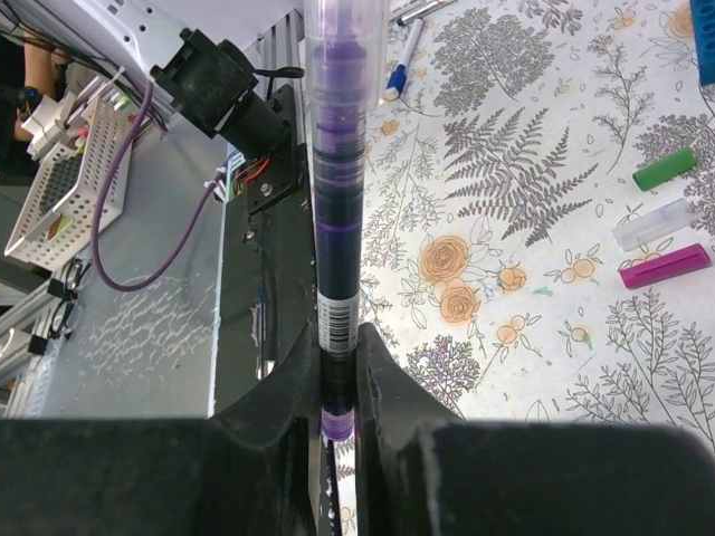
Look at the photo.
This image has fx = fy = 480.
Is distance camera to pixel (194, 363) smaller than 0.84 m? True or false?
True.
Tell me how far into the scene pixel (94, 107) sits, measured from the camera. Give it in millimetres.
862 mm.
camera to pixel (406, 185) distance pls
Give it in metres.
0.421 m.
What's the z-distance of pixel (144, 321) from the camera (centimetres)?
57.1 cm.
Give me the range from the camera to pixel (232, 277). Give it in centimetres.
50.2 cm.
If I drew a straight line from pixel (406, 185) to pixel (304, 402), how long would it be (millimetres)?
352 mm.
